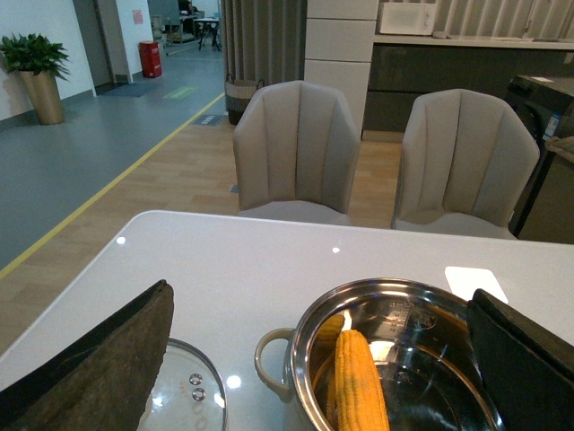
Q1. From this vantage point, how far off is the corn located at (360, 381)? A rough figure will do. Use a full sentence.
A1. From the viewpoint of this photo, the corn located at (360, 381) is 0.32 meters away.

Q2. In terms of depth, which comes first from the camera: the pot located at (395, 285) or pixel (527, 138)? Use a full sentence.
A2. Between the pot located at (395, 285) and pixel (527, 138), the one that comes first in depth is the pot located at (395, 285).

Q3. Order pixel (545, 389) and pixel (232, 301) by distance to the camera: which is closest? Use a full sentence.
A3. Out of pixel (545, 389) and pixel (232, 301), closest to the camera is pixel (545, 389).

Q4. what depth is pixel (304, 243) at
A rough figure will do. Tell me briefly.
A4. Pixel (304, 243) has a depth from the camera of 0.75 meters.

